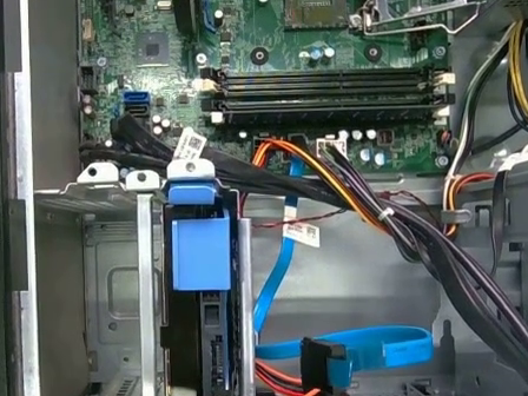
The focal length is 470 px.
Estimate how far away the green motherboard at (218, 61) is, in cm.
31.1
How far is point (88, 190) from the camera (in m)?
0.187
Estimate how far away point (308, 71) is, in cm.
30.6
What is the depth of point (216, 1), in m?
0.312
